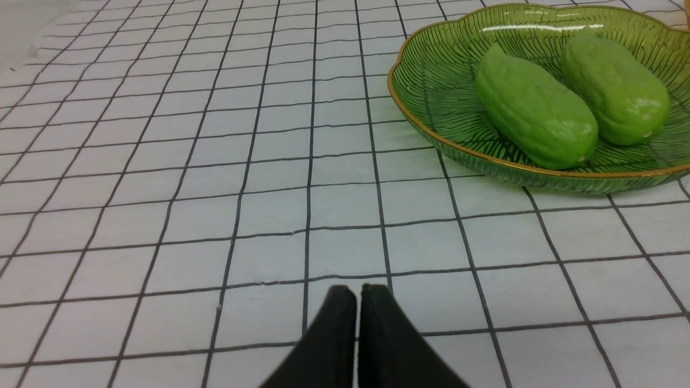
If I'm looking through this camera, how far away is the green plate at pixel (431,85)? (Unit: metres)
0.416
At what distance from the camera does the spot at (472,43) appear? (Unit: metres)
0.441
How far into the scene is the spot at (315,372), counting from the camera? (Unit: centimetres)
7.7
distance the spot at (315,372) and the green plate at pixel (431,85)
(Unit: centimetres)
36.9
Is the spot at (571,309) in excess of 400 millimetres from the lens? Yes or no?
No
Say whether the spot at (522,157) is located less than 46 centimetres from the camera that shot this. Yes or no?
Yes
